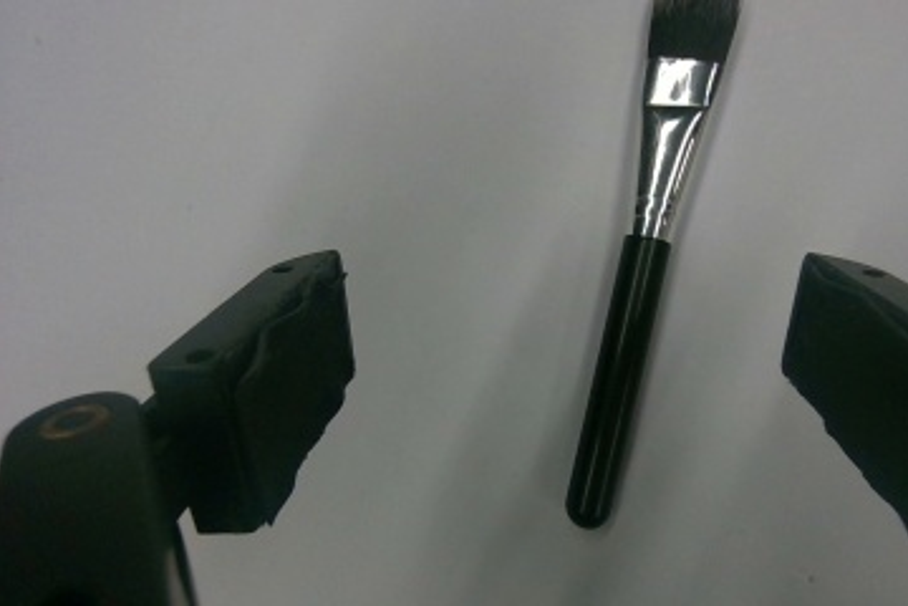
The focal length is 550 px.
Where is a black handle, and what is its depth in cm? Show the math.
Position in the image: (641, 261)
Endpoints: (584, 527), (648, 238)
Size in pixels = √((648 − 584)² + (527 − 238)²) = 296 px
Physical size ≈ 7.7 cm
Distance from the camera = focal length × physical size ÷ size in pixels = 550 × 7.7 ÷ 296 = 14.3 cm
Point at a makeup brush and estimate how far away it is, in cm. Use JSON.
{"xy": [684, 56], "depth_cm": 13.8}
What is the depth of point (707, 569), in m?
0.149
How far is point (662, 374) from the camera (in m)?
0.149
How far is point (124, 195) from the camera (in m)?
0.163
